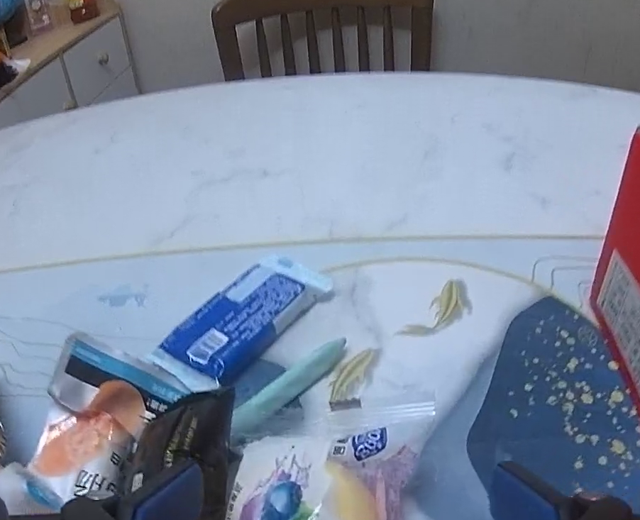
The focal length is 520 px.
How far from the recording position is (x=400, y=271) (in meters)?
0.303

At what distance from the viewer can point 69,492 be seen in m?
0.176

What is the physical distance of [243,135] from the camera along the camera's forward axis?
0.461 m

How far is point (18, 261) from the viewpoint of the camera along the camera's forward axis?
1.177 feet

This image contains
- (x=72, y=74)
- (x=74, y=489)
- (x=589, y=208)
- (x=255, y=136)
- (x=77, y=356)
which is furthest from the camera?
(x=72, y=74)

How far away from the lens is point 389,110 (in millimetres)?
477

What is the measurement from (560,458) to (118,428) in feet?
0.631

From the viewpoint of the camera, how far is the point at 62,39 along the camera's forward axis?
90.8 centimetres

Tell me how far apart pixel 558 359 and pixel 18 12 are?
129.7 cm

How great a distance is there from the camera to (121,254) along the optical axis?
0.345m

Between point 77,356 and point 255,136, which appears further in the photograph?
point 255,136

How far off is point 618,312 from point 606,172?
19.2 cm

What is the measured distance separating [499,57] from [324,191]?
94.1 centimetres

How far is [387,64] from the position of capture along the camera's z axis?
1.105 meters

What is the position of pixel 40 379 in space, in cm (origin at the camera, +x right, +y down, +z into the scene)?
(-15.9, 6.2, 26.5)

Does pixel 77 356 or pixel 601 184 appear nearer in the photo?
pixel 77 356

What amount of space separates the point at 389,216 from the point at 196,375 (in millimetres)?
168

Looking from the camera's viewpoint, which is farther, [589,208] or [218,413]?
[589,208]

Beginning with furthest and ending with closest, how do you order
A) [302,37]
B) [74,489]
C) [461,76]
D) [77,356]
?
[302,37] > [461,76] > [77,356] > [74,489]

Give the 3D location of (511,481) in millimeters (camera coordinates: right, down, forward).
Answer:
(48, 54, 117)

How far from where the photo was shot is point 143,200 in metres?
0.396

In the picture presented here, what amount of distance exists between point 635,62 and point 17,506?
1.389 m

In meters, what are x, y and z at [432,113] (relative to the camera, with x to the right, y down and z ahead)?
(0.101, -0.137, 0.467)
